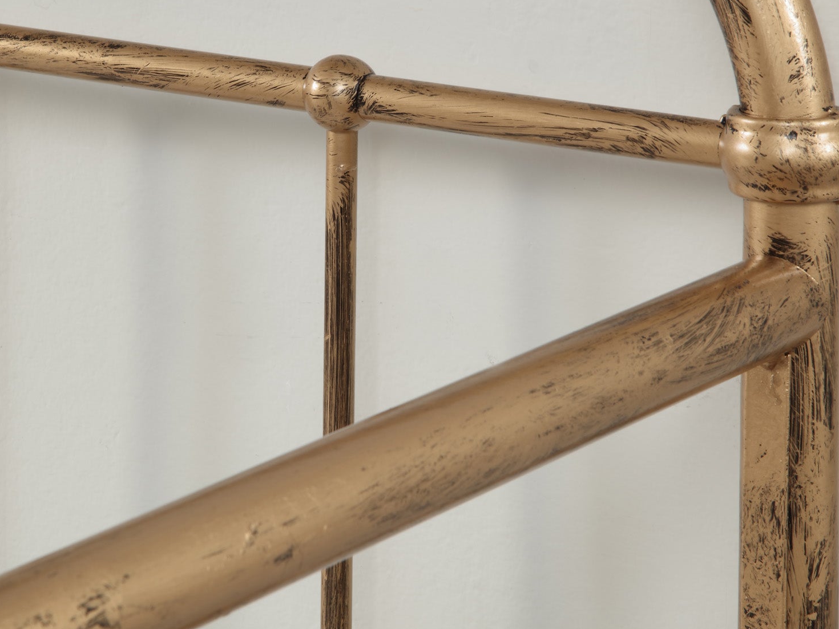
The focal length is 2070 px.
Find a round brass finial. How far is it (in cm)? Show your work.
Pixel: (336, 92)
Edges: (331, 129), (341, 55)
Size in pixels = sqrt((341 - 331)^2 + (129 - 55)^2) = 75 px
Physical size: about 3.0 cm
Distance = focal length * physical size / size in pixels = 2070 * 3.0 / 75 = 82.8 cm
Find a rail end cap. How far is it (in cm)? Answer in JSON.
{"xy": [791, 157], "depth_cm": 71.6}
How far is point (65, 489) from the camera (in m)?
0.945
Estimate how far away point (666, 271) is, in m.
0.810
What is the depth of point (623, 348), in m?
0.658
